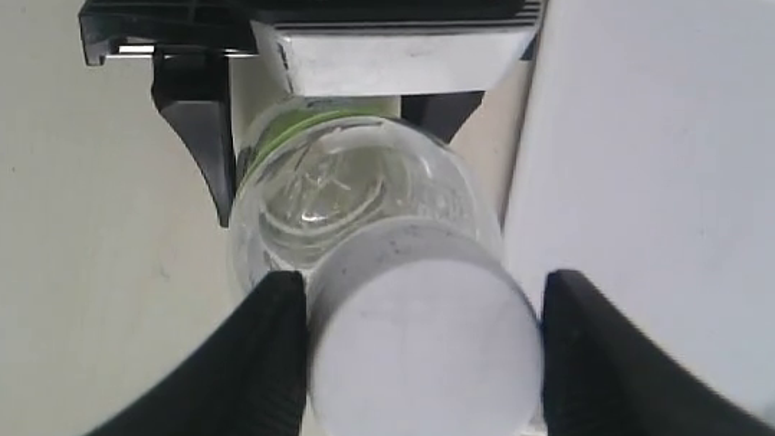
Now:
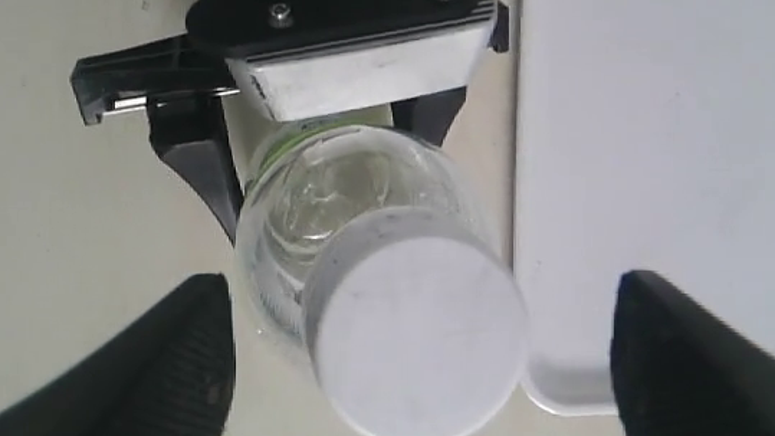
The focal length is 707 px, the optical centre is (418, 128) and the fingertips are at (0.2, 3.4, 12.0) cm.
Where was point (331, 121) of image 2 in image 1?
[341, 104]
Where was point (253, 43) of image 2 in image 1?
[285, 11]
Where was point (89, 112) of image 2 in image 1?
[93, 53]
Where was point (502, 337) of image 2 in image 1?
[512, 380]
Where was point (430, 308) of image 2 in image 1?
[441, 339]
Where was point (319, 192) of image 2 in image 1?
[326, 178]
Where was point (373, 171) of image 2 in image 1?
[381, 166]
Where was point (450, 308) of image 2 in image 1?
[462, 341]
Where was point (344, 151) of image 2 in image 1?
[362, 144]
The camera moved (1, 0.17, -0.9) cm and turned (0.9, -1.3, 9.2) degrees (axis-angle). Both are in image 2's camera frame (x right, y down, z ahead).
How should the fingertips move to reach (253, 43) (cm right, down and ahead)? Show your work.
Same point in image 1: (285, 11)
Lens distortion: small
With the camera's turn undone = (285, 11) rotated by (-0.9, 1.3, -9.2) degrees = (286, 44)
Disparity in x = 286 − 253 = 33 px
Pixels from centre = 286 − 418 = -132 px
Depth = (focal length × move right − pixels from centre × move ahead) ÷ disparity = (707 × 1 − (-132) × (-0.9)) ÷ 33 = (707 − 118.8) ÷ 33 = 588.2 ÷ 33 = 17.8 cm
Right of the camera = (x − centre x) × depth ÷ focal length = (253 − 418) × 17.8 ÷ 707 = -4.2 cm
Down from the camera = (y − centre y) × depth ÷ focal length = (43 − 128) × 17.8 ÷ 707 = -2.1 cm
Offset = (right, down, depth) − fingertips = (-4.2, -2.1, 17.8) − (0.2, 3.4, 12.0) = (-4.4, -5.5, 5.8) cm
Between the fingers? no
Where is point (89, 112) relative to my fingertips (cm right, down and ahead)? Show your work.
Same point in image 1: (93, 53)
Lens distortion: small
With the camera's turn undone = (93, 53) rotated by (-0.9, 1.3, -9.2) degrees = (106, 116)
Disparity in x = 106 − 89 = 17 px
Pixels from centre = 106 − 418 = -312 px
Depth = (focal length × move right − pixels from centre × move ahead) ÷ disparity = (707 × 1 − (-312) × (-0.9)) ÷ 17 = (707 − 280.8) ÷ 17 = 426.2 ÷ 17 = 25.1 cm
Right of the camera ≈ -11.5 cm
Down from the camera ≈ -0.5 cm
Offset = (right, down, depth) − fingertips = (-11.5, -0.5, 25.1) − (0.2, 3.4, 12.0) = (-11.7, -3.9, 13.1) cm
Between the fingers? no
